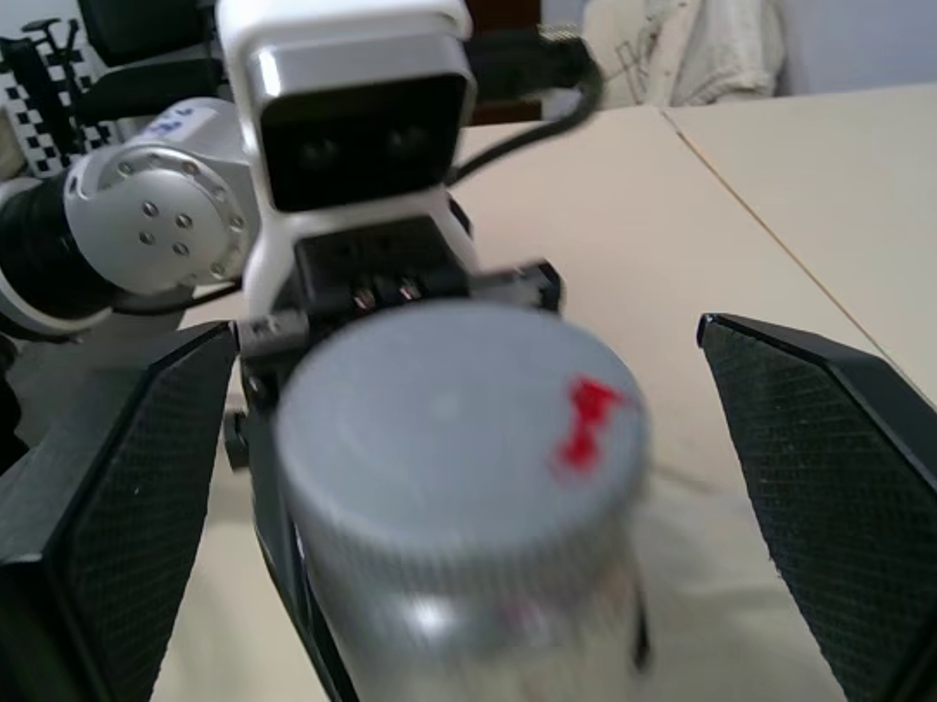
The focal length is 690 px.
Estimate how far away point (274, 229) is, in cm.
16.6
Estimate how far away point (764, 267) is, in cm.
43.6
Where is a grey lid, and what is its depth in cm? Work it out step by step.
Location: (422, 426)
Endpoints: (279, 452), (646, 418)
Apparent span = √((646 − 279)² + (452 − 418)²) = 369 px
True span ≈ 4.5 cm
Distance = focal length × true span / apparent span = 690 × 4.5 / 369 = 8.4 cm
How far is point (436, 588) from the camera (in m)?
0.069
